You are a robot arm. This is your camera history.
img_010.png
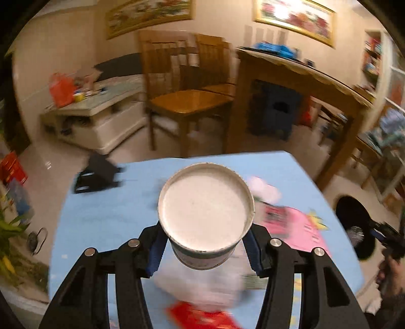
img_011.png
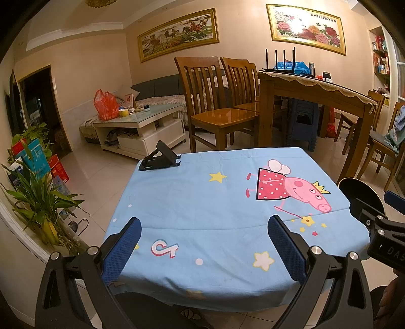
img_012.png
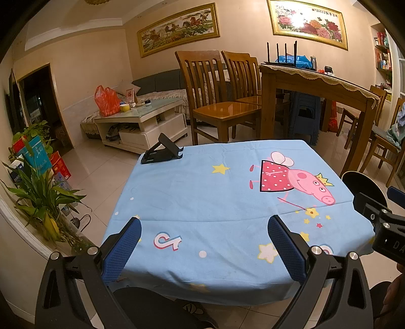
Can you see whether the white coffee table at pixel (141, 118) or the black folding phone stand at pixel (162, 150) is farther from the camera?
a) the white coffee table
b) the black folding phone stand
a
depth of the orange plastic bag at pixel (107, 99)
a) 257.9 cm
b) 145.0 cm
b
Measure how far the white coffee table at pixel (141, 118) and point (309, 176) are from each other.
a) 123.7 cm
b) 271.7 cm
a
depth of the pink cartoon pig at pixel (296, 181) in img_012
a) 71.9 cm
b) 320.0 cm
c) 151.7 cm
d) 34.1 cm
d
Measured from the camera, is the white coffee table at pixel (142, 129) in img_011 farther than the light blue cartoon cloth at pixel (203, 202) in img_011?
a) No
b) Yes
b
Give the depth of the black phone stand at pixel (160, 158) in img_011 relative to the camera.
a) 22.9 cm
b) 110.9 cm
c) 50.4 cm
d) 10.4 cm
c
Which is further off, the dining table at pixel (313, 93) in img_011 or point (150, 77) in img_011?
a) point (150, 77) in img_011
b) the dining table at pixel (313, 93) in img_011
a
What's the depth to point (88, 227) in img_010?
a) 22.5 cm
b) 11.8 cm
a
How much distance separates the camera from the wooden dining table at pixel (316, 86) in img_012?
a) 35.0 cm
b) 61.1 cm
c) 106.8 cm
b
